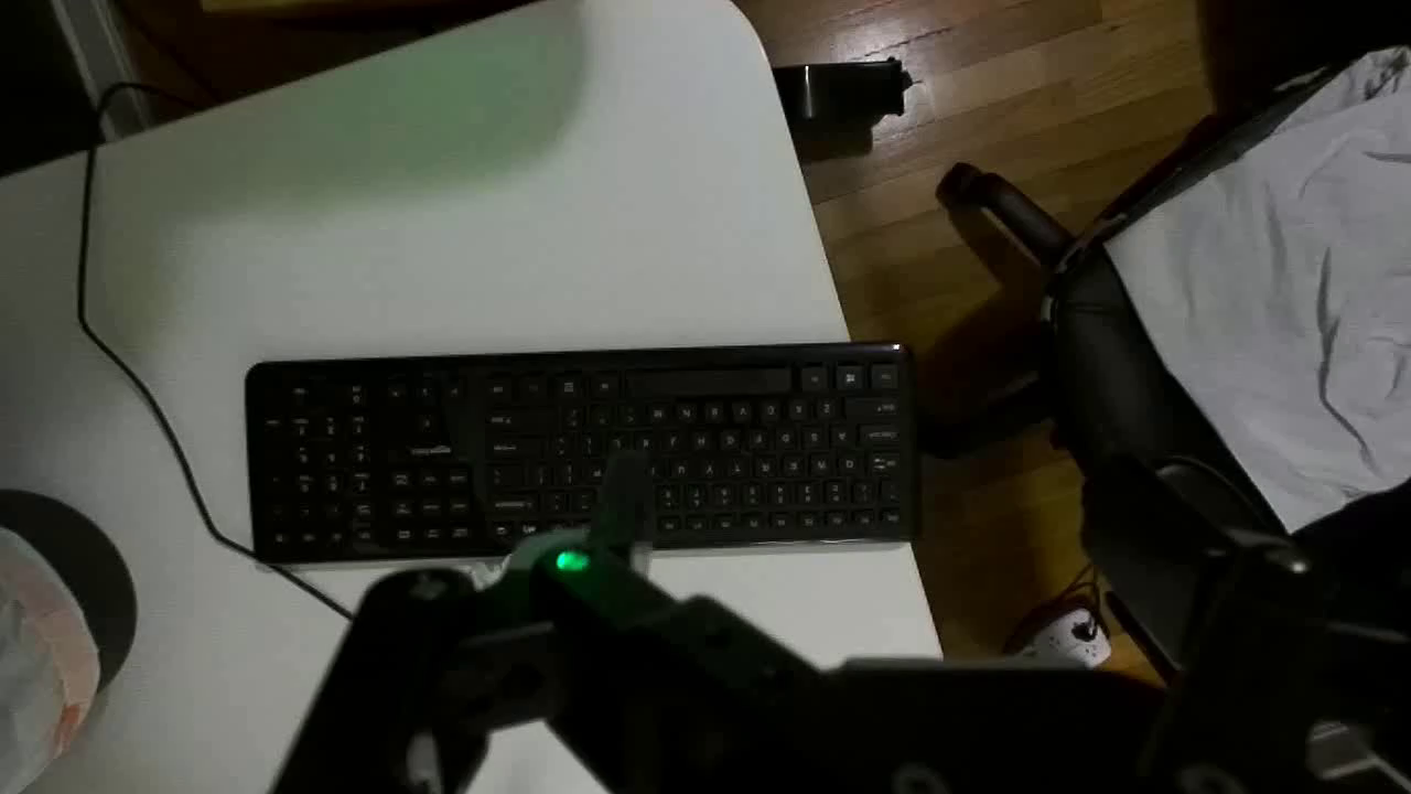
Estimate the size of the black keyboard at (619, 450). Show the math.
Real size ≈ 45.1 cm
Opposite edges: (249, 463), (913, 440)
Size in the image = √((913 − 249)² + (463 − 440)²) = 664 px
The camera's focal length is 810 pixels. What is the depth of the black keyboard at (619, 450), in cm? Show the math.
Depth = focal length × real size / size in the image = 810 × 45.1 / 664 = 55.0 cm
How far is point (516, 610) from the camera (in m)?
0.11
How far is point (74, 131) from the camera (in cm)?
110.5
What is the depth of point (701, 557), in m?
0.58
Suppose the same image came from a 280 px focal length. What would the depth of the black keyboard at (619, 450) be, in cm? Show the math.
Depth = focal length × real size / size in the image = 280 × 45.1 / 664 = 19.0 cm
